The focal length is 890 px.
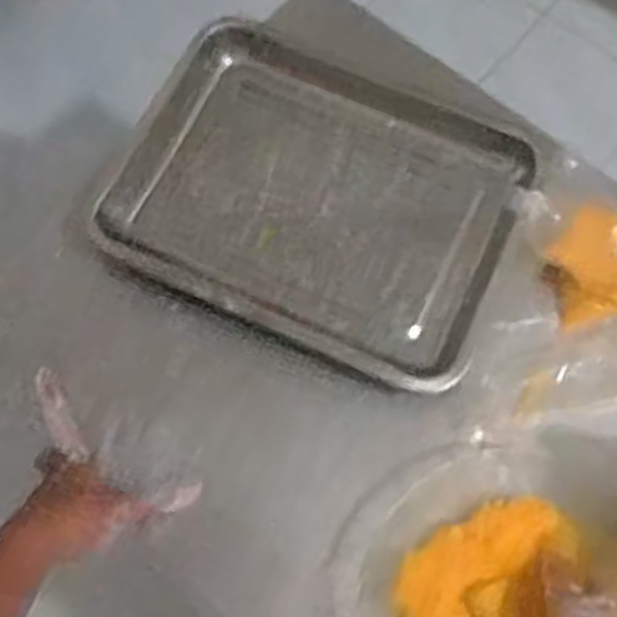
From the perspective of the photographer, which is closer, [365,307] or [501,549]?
[501,549]

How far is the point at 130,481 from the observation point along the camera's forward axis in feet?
2.342

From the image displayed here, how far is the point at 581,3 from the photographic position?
1.864 metres

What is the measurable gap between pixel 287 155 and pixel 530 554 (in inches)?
15.42

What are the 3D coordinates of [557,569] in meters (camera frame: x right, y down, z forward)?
(0.178, 0.183, 0.656)

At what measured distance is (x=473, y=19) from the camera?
195.4 centimetres

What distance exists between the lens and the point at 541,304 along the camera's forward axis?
740 mm

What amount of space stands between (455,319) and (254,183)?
21.7 centimetres

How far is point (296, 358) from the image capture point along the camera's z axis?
2.493 ft

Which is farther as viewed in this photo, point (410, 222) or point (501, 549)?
point (410, 222)

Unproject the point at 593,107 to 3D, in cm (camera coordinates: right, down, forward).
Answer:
(63.0, -44.2, 190.7)

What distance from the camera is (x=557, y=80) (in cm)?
193.1

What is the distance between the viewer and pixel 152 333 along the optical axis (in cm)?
75.8

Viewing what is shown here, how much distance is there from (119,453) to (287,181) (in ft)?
0.901

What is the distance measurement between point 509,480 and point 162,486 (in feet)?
0.866

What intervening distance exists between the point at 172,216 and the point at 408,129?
229mm

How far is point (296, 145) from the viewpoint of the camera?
2.653 ft

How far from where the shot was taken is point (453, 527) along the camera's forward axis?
2.233ft

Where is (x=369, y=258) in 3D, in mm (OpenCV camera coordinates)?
(54, -45, 781)

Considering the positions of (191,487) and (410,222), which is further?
(410,222)

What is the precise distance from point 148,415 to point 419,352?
8.90 inches
